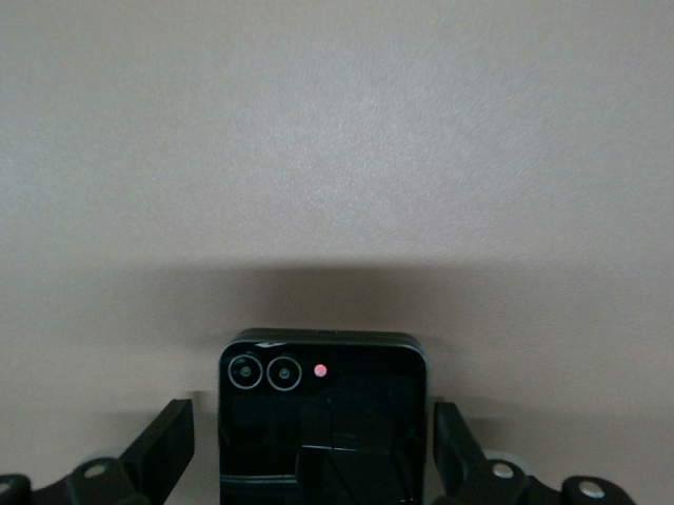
my fingertips and the black flip phone seen at column 323, row 420: how far apart, in mm? Just the number.
Answer:
34
